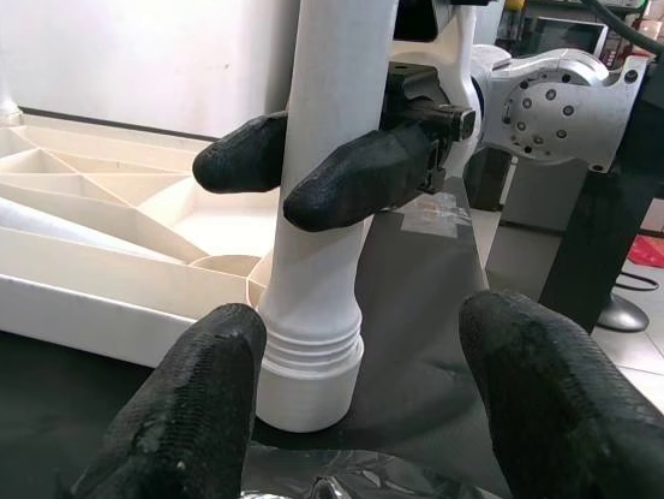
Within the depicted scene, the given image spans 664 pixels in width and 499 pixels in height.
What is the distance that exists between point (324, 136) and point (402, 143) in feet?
0.098

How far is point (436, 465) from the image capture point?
0.233 metres

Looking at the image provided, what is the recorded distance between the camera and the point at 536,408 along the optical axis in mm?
69

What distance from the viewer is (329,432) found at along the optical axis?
24.4cm

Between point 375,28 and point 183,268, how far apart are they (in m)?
0.158

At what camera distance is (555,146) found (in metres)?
0.285

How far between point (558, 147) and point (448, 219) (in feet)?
0.938

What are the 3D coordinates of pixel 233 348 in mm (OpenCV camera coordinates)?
(-16, 16, 79)

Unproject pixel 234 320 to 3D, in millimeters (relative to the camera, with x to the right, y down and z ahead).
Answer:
(-17, 13, 88)

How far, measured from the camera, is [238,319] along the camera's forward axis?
8.9cm

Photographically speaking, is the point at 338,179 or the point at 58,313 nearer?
the point at 338,179

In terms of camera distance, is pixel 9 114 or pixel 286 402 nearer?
pixel 286 402

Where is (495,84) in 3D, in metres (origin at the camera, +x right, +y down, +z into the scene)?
(0.092, -0.093, 0.280)

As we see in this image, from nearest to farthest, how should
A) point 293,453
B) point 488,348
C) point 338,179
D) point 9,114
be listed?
1. point 488,348
2. point 338,179
3. point 293,453
4. point 9,114

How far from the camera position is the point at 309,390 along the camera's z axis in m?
0.232

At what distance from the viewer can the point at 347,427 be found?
0.817ft

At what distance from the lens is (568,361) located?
0.069m

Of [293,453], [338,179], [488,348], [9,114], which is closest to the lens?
[488,348]

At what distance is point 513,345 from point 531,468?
1.8 centimetres

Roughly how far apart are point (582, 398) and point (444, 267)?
15.57 inches

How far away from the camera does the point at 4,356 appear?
0.259 metres

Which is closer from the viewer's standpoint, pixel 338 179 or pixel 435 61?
pixel 338 179

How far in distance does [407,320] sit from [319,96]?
0.214 metres
